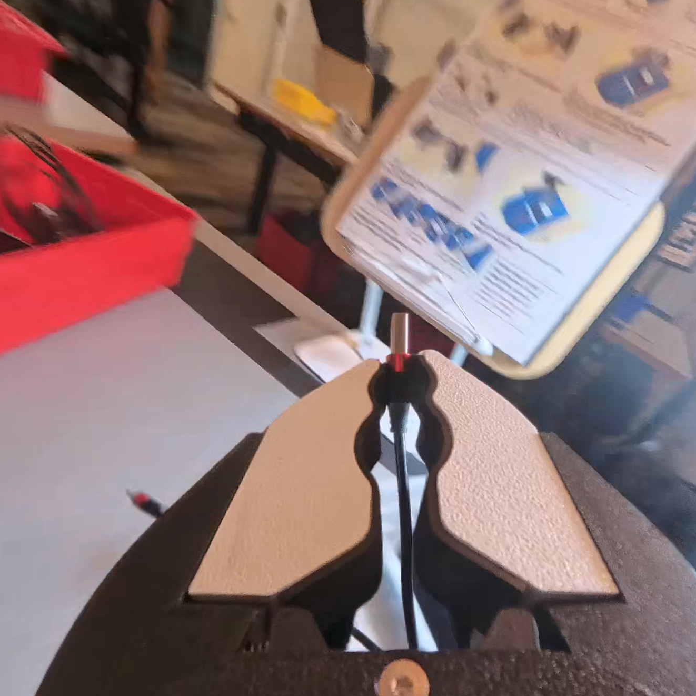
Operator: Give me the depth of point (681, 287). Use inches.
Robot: About 86.2 inches
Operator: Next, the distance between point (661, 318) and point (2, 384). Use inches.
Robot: About 86.8 inches
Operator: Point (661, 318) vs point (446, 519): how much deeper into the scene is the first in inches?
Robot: About 66.7 inches
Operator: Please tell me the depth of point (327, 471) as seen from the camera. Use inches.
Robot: About 3.3 inches
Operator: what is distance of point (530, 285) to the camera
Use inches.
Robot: About 17.0 inches
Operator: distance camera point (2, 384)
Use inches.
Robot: About 16.2 inches
